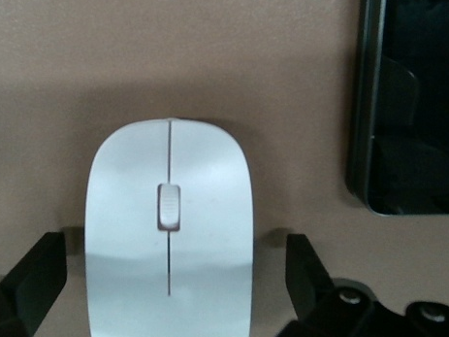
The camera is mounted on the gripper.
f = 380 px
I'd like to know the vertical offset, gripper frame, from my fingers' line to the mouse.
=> You need 1.5 inches up.
